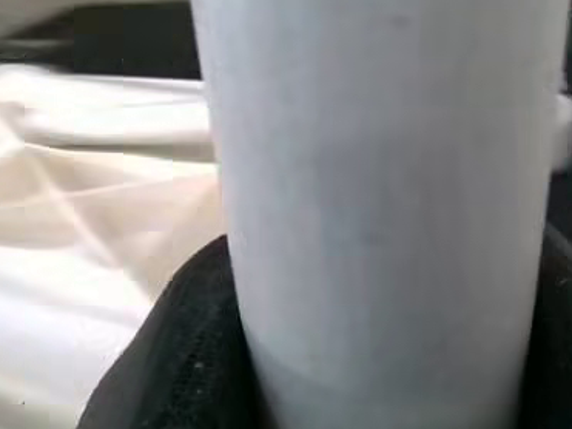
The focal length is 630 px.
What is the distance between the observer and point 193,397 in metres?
0.063

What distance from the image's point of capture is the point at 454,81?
5.2cm

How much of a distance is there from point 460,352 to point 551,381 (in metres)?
0.013

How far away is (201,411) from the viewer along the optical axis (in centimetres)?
6.2

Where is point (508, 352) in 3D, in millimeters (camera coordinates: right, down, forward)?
(23, 14, 65)

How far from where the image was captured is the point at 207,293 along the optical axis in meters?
0.072

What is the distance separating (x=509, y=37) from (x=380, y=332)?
29 millimetres

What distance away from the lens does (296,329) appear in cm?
6.3

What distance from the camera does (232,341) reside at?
6.9cm

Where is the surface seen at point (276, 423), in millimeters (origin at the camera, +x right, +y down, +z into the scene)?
(-1, 23, 72)

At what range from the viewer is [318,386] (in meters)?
0.065

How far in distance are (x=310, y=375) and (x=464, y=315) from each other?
0.055ft

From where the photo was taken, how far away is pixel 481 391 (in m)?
0.065

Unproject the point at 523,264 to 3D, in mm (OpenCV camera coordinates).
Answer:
(24, 5, 62)

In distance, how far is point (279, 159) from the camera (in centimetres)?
5.6

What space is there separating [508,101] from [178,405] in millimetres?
42
